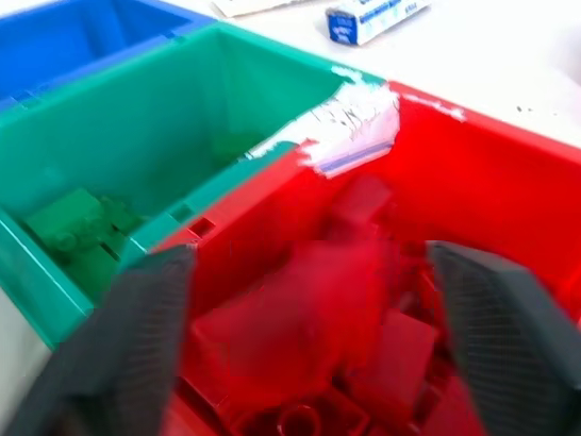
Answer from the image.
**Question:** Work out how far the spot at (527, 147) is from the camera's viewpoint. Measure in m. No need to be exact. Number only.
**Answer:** 0.16

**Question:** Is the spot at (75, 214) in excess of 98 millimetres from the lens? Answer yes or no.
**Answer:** Yes.

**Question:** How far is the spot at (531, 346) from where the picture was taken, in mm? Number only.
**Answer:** 62

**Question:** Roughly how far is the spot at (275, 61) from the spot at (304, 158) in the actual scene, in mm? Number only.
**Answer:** 91

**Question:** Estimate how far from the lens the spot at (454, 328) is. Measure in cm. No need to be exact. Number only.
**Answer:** 9

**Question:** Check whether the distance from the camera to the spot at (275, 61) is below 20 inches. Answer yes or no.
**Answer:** Yes.

